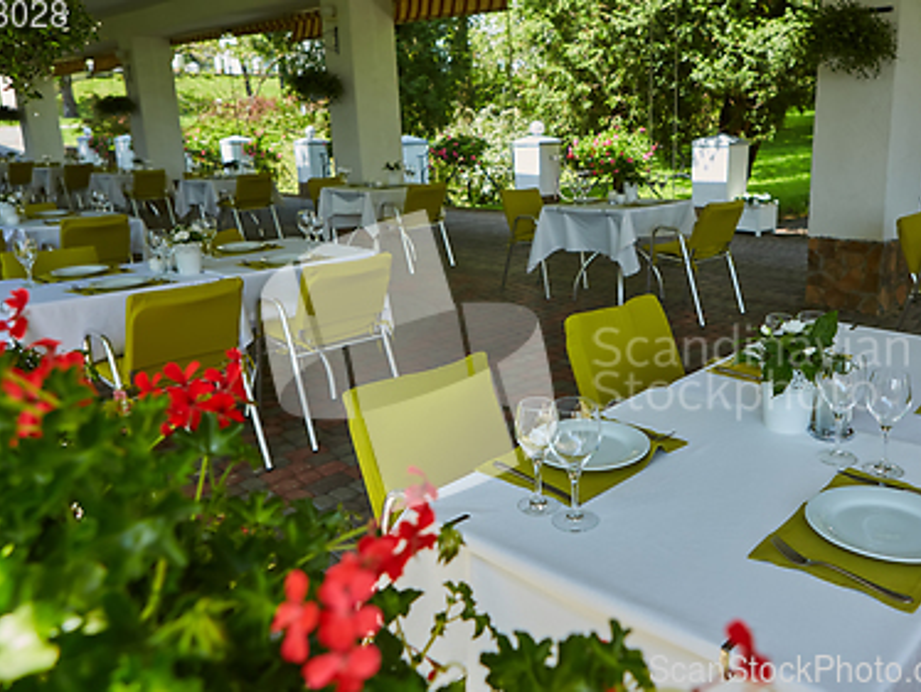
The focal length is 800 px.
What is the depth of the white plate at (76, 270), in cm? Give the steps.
Edges: (49, 274), (109, 268)
Real span ≈ 27.0 cm
Apparent span = √((109 - 49)² + (274 - 268)²) = 60 px
Distance from the camera = focal length × real span / apparent span = 800 × 27.0 / 60 = 360.0 cm
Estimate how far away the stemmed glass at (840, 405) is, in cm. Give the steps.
Edges: (839, 353), (839, 468)
Real span ≈ 23.0 cm
Apparent span = 468 - 353 = 115 px
Distance from the camera = focal length × real span / apparent span = 800 × 23.0 / 115 = 160.0 cm
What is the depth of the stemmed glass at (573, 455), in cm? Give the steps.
Edges: (576, 397), (573, 532)
Real span ≈ 23.2 cm
Apparent span = √((576 - 573)² + (532 - 397)²) = 135 px
Distance from the camera = focal length × real span / apparent span = 800 × 23.2 / 135 = 137.5 cm
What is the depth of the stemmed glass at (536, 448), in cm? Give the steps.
Edges: (535, 396), (536, 514)
Real span ≈ 20.2 cm
Apparent span = √((536 - 535)² + (514 - 396)²) = 118 px
Distance from the camera = focal length × real span / apparent span = 800 × 20.2 / 118 = 136.9 cm
